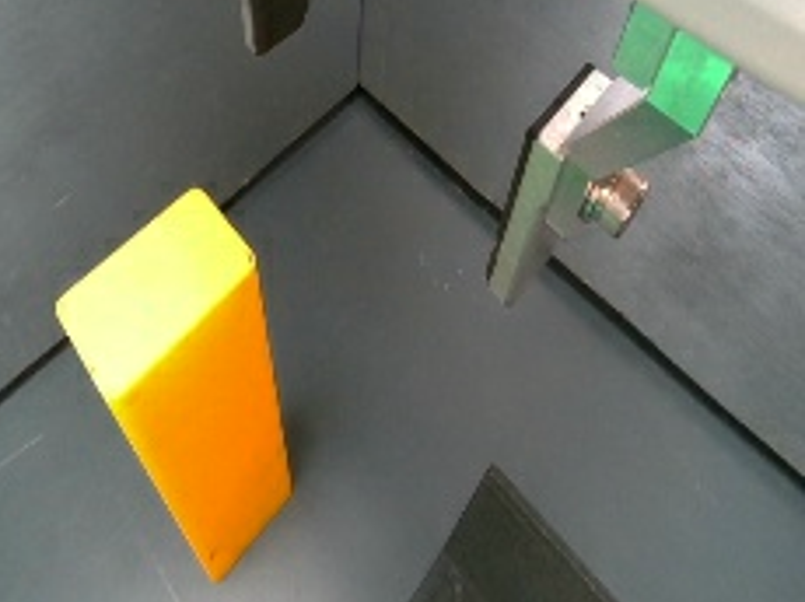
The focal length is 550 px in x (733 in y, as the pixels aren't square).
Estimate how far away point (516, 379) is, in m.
0.309
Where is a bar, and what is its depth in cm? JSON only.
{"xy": [190, 369], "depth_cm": 15.8}
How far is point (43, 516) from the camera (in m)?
0.272
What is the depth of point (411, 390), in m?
0.306
